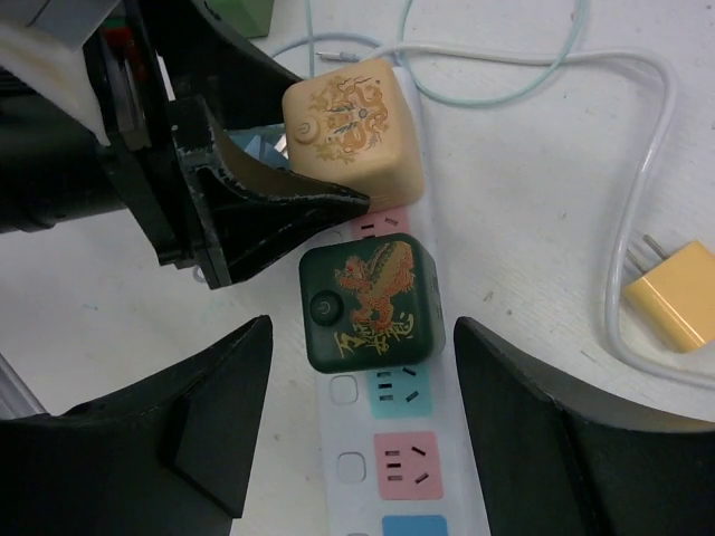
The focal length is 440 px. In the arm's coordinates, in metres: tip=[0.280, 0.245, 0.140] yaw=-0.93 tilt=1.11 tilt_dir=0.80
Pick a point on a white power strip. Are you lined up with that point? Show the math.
White power strip: pixel (393, 410)
Going straight down, the gripper lands at: (387, 334)
Error right in the picture ~ -0.013 m
Error up in the picture ~ -0.035 m
Picture right, in the arm's axes = (cos(yaw), sin(yaw)) = (cos(-0.93), sin(-0.93)) = (0.598, -0.802)
Picture up, in the arm's axes = (-sin(yaw), cos(yaw)) = (0.802, 0.598)
Move = error right * picture right + error up * picture up = -0.013 * (0.598, -0.802) + (-0.035) * (0.802, 0.598) = (-0.036, -0.011) m
New position = tip + move = (0.280, 0.245) + (-0.036, -0.011) = (0.244, 0.234) m
Length of the move = sqrt((-0.036)**2 + (-0.011)**2) = 0.038 m
Lined up (within 0.02 m)? 0.038 >= 0.02, so no
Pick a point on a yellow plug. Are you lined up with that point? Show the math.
Yellow plug: pixel (674, 295)
Going straight down, the gripper lands at: (387, 334)
Error right in the picture ~ 0.126 m
Error up in the picture ~ 0.021 m
Picture right, in the arm's axes = (cos(yaw), sin(yaw)) = (cos(-0.93), sin(-0.93)) = (0.598, -0.802)
Picture up, in the arm's axes = (-sin(yaw), cos(yaw)) = (0.802, 0.598)
Move = error right * picture right + error up * picture up = 0.126 * (0.598, -0.802) + 0.021 * (0.802, 0.598) = (0.092, -0.088) m
New position = tip + move = (0.280, 0.245) + (0.092, -0.088) = (0.372, 0.157) m
Length of the move = sqrt(0.092**2 + (-0.088)**2) = 0.127 m
Lined up (within 0.02 m)? 0.127 >= 0.02, so no
